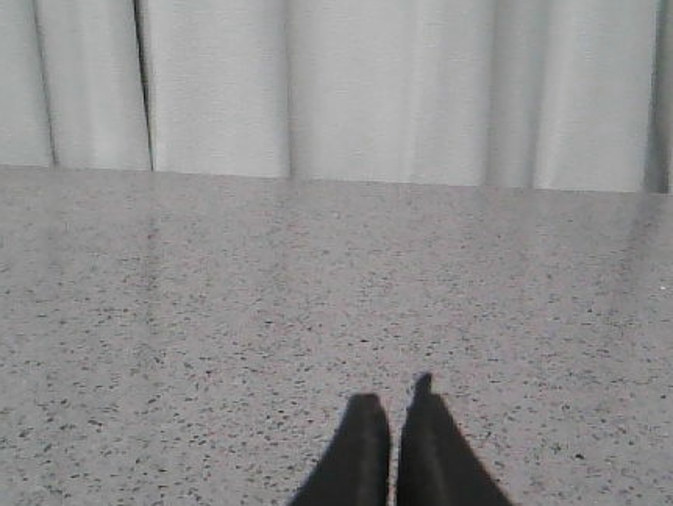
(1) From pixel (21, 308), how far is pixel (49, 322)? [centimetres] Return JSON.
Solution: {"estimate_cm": 2.4}
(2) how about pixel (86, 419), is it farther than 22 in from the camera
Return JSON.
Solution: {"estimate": false}
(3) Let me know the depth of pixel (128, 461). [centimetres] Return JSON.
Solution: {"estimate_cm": 28.0}
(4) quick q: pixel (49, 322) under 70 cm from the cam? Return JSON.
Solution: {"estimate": true}
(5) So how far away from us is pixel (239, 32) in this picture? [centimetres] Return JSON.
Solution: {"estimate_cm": 57.8}
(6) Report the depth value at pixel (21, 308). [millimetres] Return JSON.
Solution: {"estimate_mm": 393}
